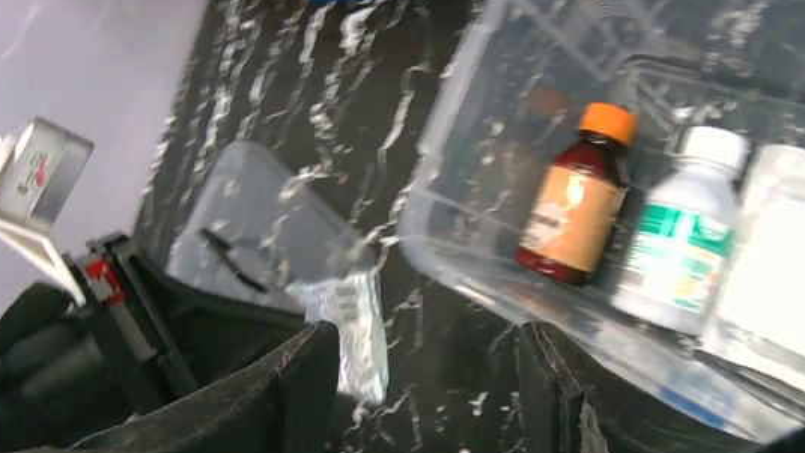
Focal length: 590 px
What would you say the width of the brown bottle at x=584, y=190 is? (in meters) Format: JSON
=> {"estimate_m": 0.043}
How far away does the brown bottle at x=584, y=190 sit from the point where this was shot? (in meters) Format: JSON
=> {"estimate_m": 0.314}
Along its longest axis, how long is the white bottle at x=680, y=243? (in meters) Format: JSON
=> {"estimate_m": 0.099}
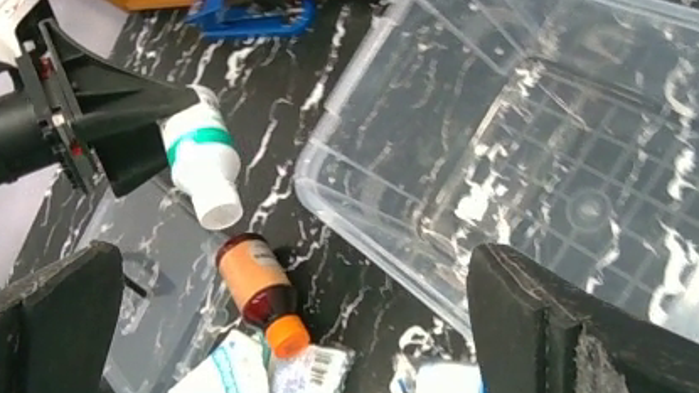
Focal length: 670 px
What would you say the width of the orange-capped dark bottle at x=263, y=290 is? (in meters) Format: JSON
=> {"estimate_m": 0.040}
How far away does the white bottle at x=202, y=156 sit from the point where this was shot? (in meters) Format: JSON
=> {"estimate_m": 0.425}
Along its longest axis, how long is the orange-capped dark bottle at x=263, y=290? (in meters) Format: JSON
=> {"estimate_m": 0.104}
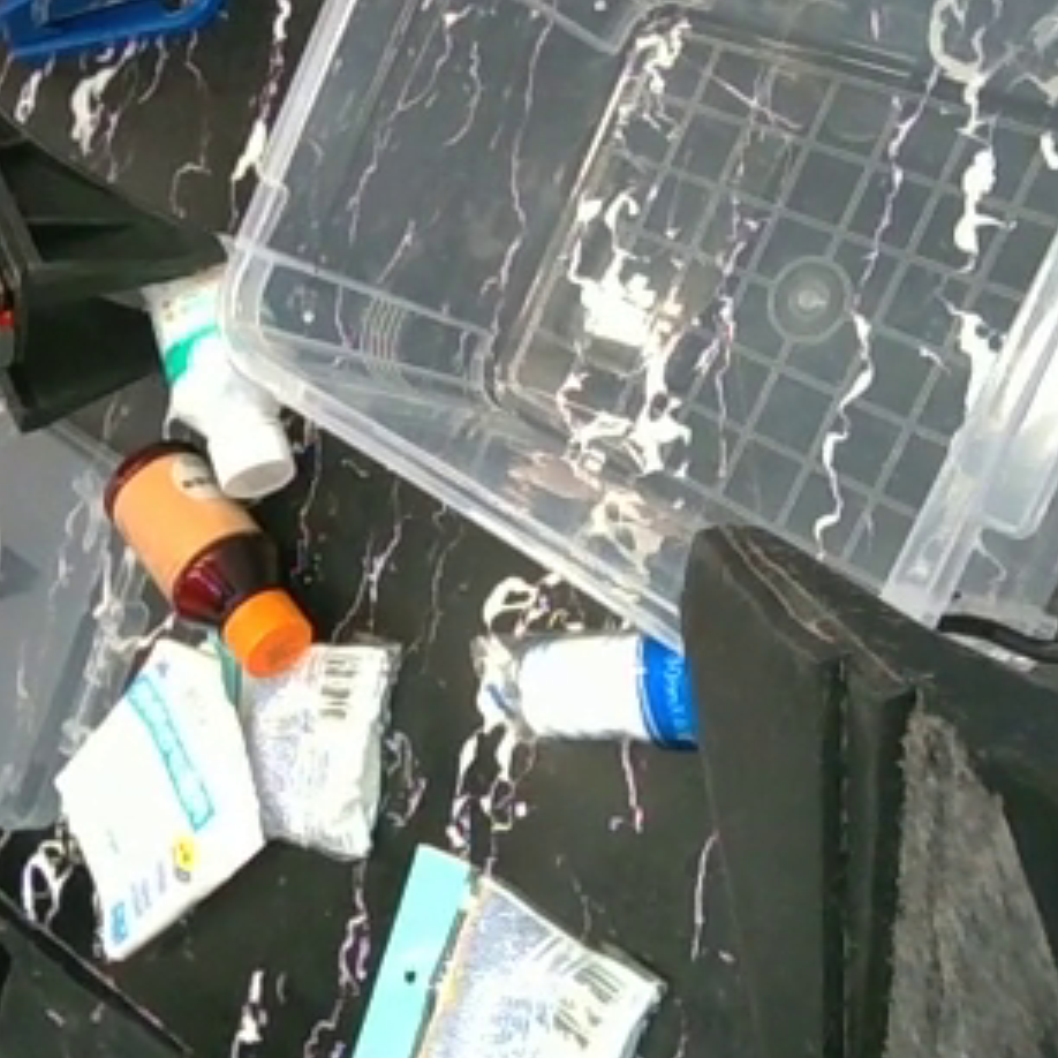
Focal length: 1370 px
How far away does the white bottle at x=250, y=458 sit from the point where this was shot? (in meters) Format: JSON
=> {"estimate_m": 0.500}
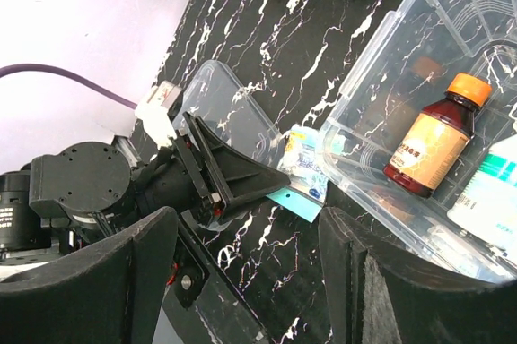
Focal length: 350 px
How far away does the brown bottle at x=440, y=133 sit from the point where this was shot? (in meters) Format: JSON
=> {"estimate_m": 0.268}
